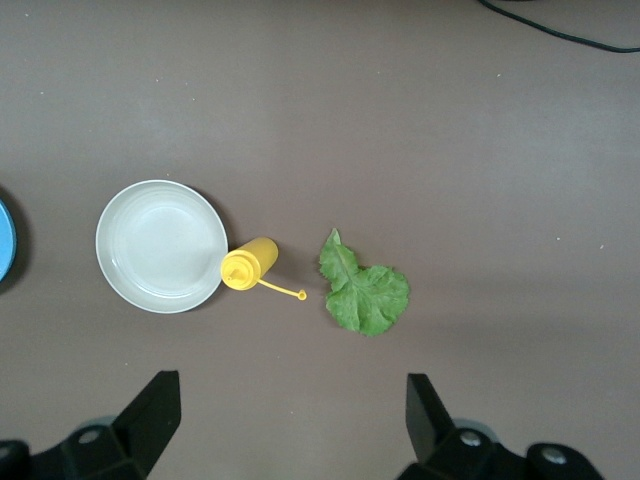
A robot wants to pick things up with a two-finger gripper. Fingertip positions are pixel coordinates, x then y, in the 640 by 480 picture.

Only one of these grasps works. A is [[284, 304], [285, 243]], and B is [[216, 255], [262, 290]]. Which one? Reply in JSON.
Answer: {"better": "B", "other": "off_balance"}

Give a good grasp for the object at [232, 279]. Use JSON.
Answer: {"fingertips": [[249, 292], [251, 240]]}

